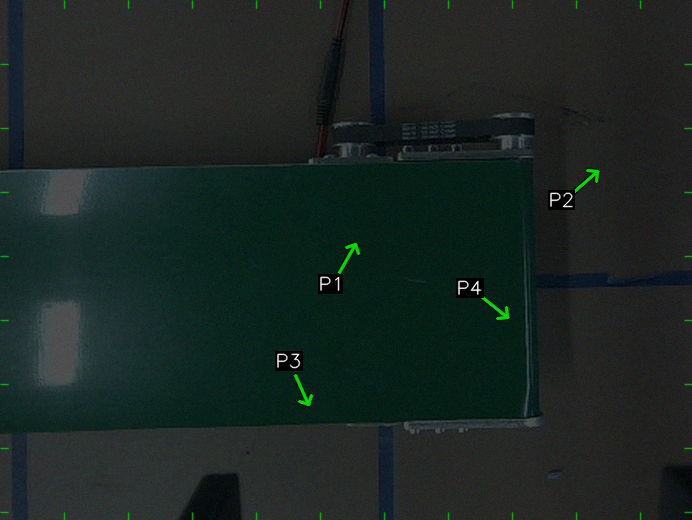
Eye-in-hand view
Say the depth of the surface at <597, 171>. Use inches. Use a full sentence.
The z-distance from the camera to the surface at <597, 171> is 18.0 inches.
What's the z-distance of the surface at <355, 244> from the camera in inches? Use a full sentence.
Looking through the camera, the surface at <355, 244> is about 15.7 inches away.
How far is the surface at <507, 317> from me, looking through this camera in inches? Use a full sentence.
In this image, the depth of the surface at <507, 317> is roughly 15.6 inches.
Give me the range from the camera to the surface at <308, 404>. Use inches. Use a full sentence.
The camera is separated from the surface at <308, 404> by 15.8 inches.
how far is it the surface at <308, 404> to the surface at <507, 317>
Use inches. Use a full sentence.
As the crow flies, the surface at <308, 404> to the surface at <507, 317> is 4.9 inches.
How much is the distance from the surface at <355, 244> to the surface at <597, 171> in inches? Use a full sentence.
Between the surface at <355, 244> and the surface at <597, 171>, the distance is 7.2 inches.
